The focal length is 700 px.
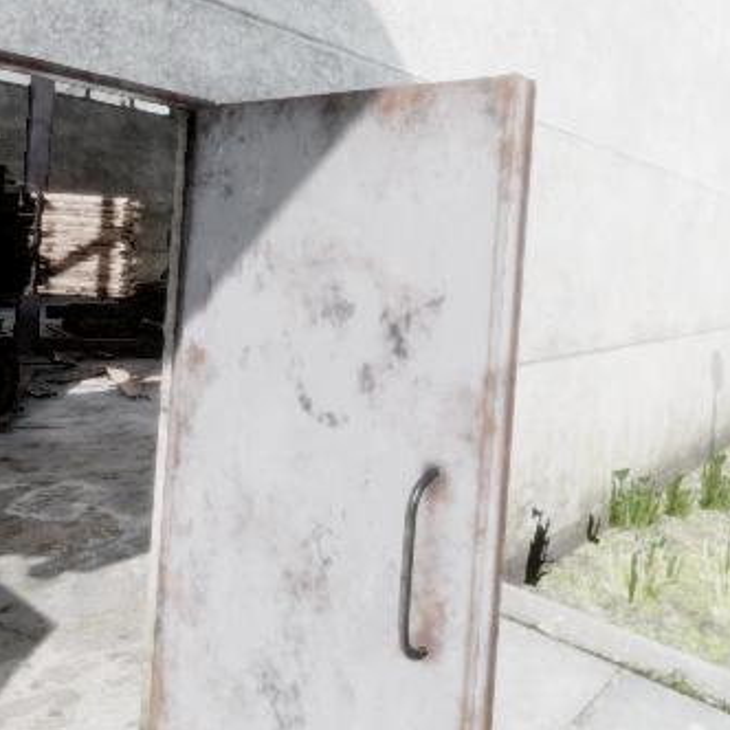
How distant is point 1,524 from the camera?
4747 millimetres

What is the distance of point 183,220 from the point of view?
235 cm

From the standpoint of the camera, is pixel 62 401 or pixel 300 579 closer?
pixel 300 579

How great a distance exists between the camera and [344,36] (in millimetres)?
2553

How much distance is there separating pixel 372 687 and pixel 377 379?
73 centimetres

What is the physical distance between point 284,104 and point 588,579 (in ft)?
11.2

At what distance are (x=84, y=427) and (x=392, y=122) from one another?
5.87 metres

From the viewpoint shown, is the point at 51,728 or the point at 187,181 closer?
the point at 187,181

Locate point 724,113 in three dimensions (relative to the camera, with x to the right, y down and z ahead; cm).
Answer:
(334, -234, 584)

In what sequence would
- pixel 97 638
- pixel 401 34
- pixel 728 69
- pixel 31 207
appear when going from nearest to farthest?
pixel 401 34, pixel 97 638, pixel 728 69, pixel 31 207

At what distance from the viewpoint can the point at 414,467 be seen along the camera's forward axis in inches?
66.8

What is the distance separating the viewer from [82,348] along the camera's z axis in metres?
10.4

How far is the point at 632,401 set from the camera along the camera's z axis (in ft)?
16.5

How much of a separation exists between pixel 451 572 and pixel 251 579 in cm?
72

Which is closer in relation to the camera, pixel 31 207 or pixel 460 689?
pixel 460 689

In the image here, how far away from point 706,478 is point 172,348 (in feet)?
14.3

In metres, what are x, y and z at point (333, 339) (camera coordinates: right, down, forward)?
(-0.07, -0.08, 1.85)

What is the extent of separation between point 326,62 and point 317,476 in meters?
1.51

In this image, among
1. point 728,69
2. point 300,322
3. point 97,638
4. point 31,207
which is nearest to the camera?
point 300,322

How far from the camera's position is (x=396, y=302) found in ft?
5.55

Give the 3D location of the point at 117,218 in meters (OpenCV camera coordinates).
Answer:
(-2.34, -1.47, 7.20)

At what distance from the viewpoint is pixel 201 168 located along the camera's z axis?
2.20 metres

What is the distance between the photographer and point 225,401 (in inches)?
86.0
